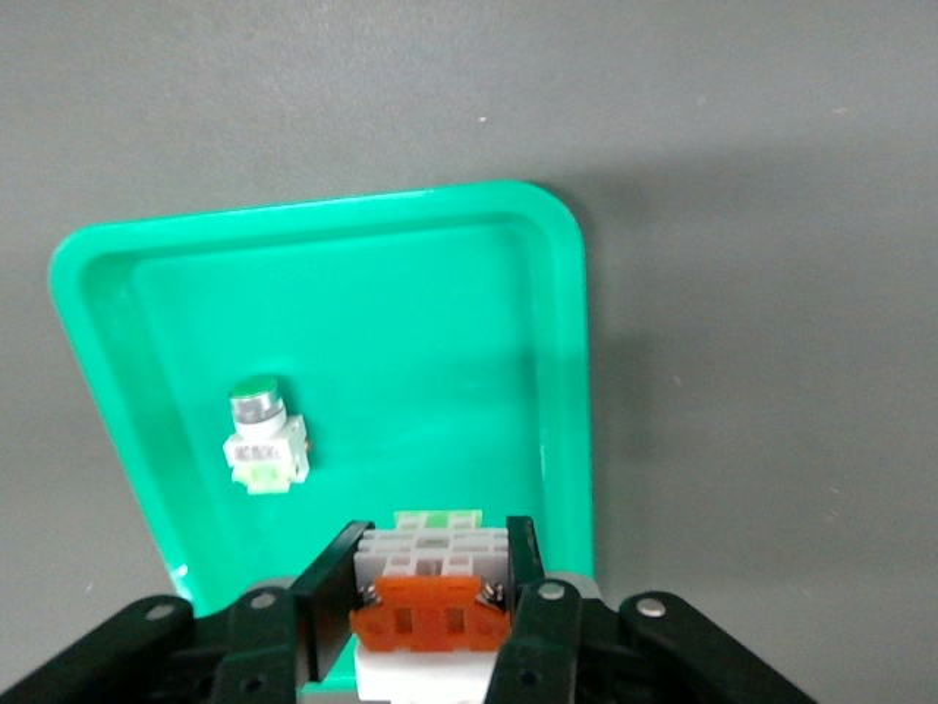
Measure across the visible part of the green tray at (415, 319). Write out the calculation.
Physical span ≈ 26.2 cm
Edge pixels: (105, 423), (586, 373)
Apparent span = √((586 - 105)² + (423 - 373)²) = 484 px
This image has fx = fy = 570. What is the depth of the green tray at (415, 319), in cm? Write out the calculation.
Distance = focal length × physical span / apparent span = 570 × 26.2 / 484 = 30.9 cm
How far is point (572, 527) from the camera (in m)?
0.33
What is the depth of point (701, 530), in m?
0.36
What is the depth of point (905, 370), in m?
0.32
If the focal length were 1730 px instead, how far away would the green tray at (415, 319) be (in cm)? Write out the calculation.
Distance = focal length × physical span / apparent span = 1730 × 26.2 / 484 = 93.6 cm
